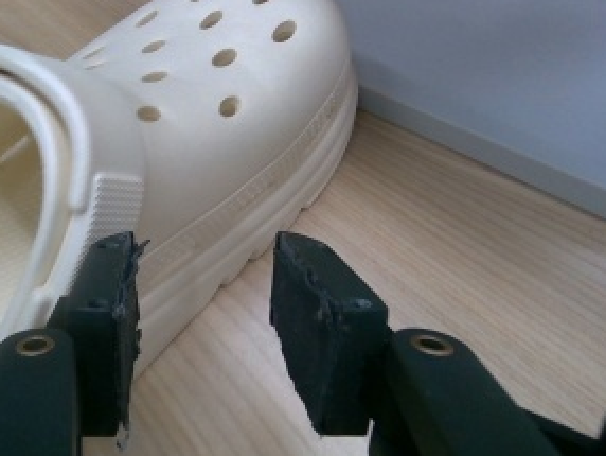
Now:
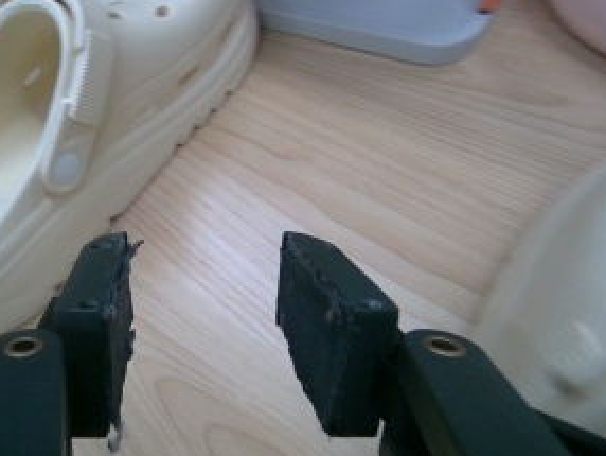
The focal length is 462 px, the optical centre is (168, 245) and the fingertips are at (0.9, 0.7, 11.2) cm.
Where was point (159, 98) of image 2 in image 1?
[206, 237]
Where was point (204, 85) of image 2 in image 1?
[272, 207]
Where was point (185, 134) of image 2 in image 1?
[233, 272]
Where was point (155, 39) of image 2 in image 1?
[214, 154]
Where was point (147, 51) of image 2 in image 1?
[199, 176]
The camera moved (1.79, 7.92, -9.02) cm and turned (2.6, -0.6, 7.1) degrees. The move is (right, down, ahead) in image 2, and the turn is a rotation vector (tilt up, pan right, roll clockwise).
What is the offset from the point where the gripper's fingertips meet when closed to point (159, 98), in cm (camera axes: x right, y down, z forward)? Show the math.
Same point in image 1: (206, 237)
Lens distortion: small
With the camera's turn undone = (206, 237) rotated by (-2.6, 0.6, -7.1) degrees = (211, 253)
Parallax in y = 253 - 98 = 155 px
Pixels from centre = 253 - 245 = 8 px
Depth = (focal length · move down - pixels from centre · move ahead) / parallax = (462 · 7.92 - 8 · (-9.02)) / 155 = (3659.04 - (-72.16)) / 155 = 3731.2 / 155 = 24.1 cm
Right of the camera = (x - centre x) · depth / focal length = (159 - 168) · 24.1 / 462 = -0.5 cm
Down from the camera = (y - centre y) · depth / focal length = (98 - 245) · 24.1 / 462 = -7.7 cm
From the fingertips = (right, down, depth) - fingertips = (-0.5, -7.7, 24.1) - (0.9, 0.7, 11.2) = (-1.4, -8.4, 12.9) cm
Would closing now pinch that exact spot? no
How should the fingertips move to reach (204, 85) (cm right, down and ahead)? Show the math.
Same point in image 1: (272, 207)
Lens distortion: small
With the camera's turn undone = (272, 207) rotated by (-2.6, 0.6, -7.1) degrees = (273, 215)
Parallax in y = 215 - 85 = 130 px
Pixels from centre = 215 - 245 = -30 px
Depth = (focal length · move down - pixels from centre · move ahead) / parallax = (462 · 7.92 - (-30) · (-9.02)) / 130 = (3659.04 - 270.6) / 130 = 3388.44 / 130 = 26.1 cm
Right of the camera = (x - centre x) · depth / focal length = (204 - 168) · 26.1 / 462 = 2.0 cm
Down from the camera = (y - centre y) · depth / focal length = (85 - 245) · 26.1 / 462 = -9.0 cm
From the fingertips = (right, down, depth) - fingertips = (2.0, -9.0, 26.1) - (0.9, 0.7, 11.2) = (1.1, -9.7, 14.9) cm
Would closing now pinch that exact spot? no
